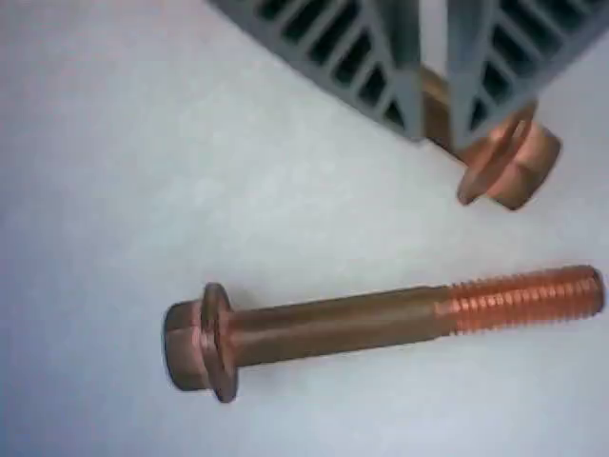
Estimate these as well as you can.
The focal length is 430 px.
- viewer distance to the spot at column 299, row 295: 7.0 in
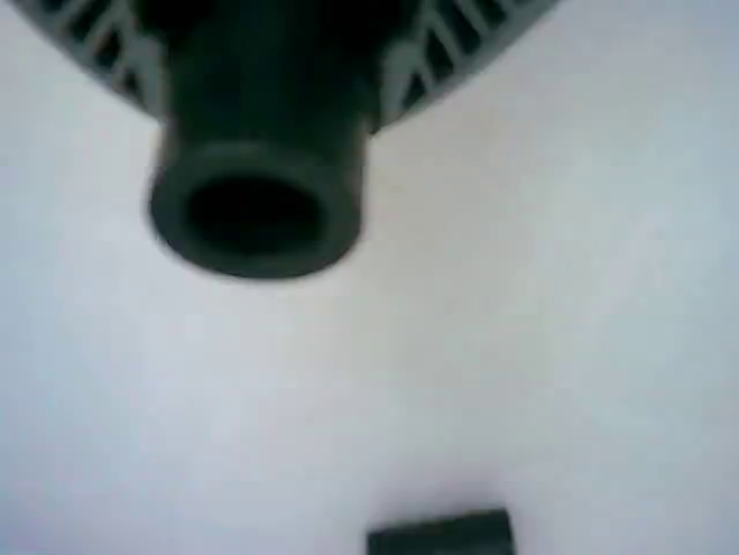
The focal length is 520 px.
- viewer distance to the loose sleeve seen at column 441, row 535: 8.2 in
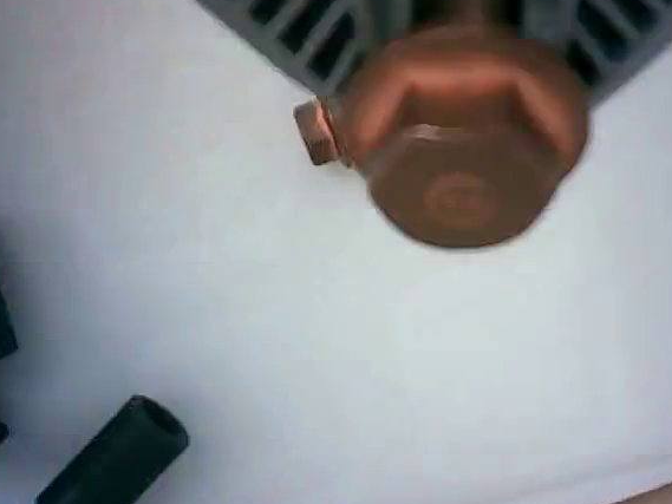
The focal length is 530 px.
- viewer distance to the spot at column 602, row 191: 11.6 in
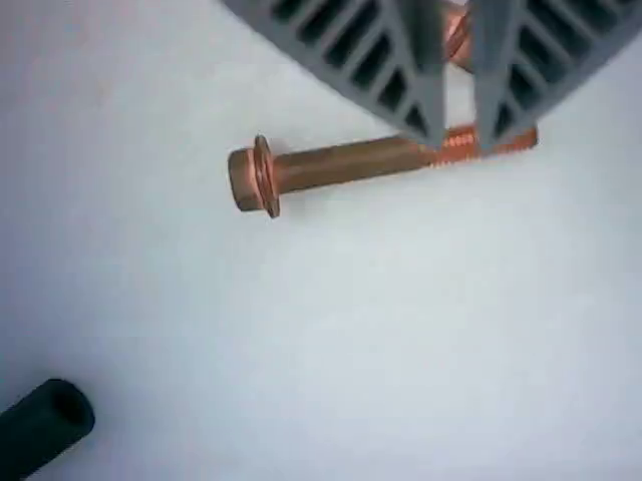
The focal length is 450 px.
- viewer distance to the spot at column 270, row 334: 9.8 in
